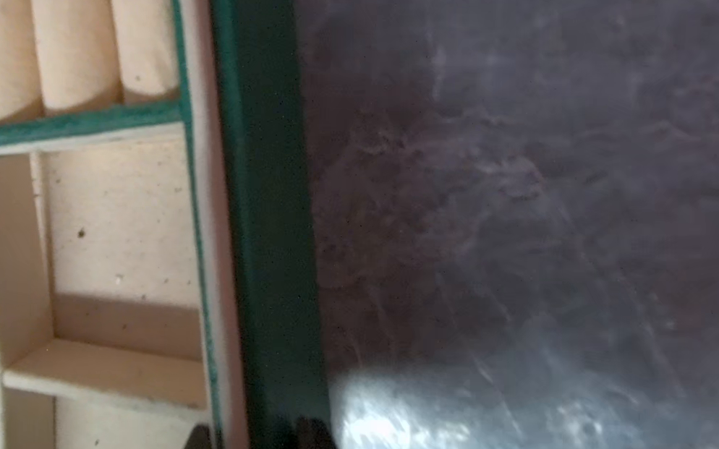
depth from camera for the point at (158, 215)
Use a full sentence. The distance from the camera to the point at (158, 215) is 3.6 inches.
is the point at (200, 233) closer than 7 inches to the camera yes
Does the camera see the point at (108, 171) from a shorter distance than the point at (673, 100)? yes
Quick one: the point at (145, 64) nearer the lens than the point at (505, 404)? yes
